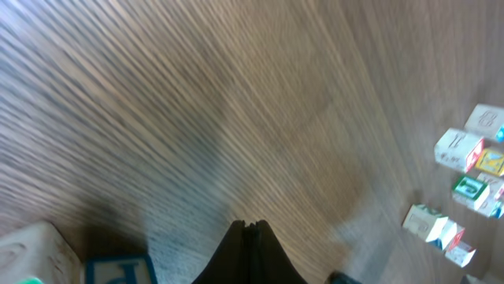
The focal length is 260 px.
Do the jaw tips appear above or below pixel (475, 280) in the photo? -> above
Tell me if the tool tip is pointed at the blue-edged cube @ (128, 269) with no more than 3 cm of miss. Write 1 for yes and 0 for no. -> 0
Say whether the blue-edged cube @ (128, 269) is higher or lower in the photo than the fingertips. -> lower
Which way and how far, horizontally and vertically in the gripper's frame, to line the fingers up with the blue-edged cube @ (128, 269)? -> left: 5.7 cm; down: 3.3 cm
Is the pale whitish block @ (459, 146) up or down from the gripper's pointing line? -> down
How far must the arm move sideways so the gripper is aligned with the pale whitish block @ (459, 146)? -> right: 21.0 cm
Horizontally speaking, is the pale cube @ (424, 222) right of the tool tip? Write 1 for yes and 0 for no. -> 1
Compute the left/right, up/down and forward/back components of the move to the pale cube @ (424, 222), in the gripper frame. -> right: 19.3 cm; down: 13.2 cm; forward: 14.6 cm
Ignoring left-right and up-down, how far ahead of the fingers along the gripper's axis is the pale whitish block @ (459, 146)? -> 15.8 cm
